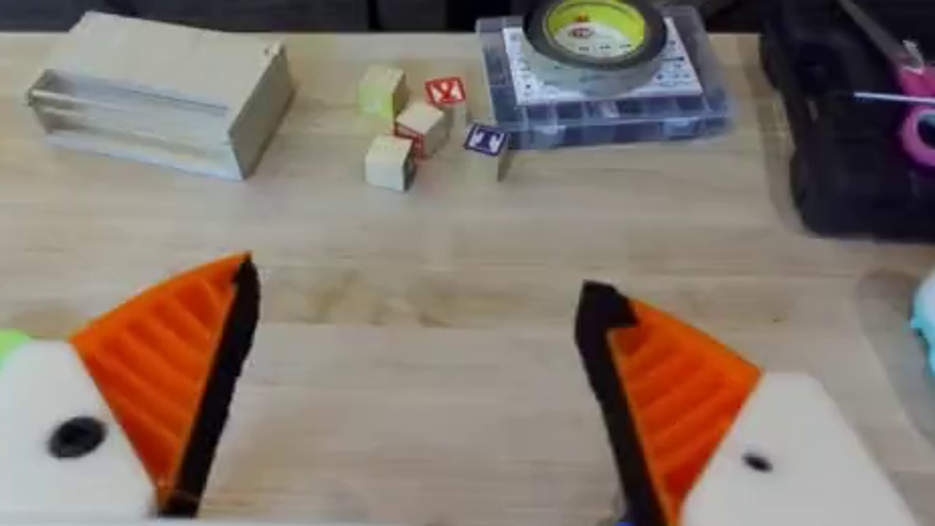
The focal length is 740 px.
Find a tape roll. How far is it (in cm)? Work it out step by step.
Position in the image: (596, 31)
Edge pixels: (530, 9), (663, 52)
Span in pixels = √((663 - 530)² + (52 - 9)²) = 140 px
True span ≈ 11.1 cm
Depth = focal length · true span / span in pixels = 740 · 11.1 / 140 = 58.7 cm
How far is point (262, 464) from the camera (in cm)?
45.1
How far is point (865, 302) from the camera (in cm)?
50.4
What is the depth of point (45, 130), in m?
0.610
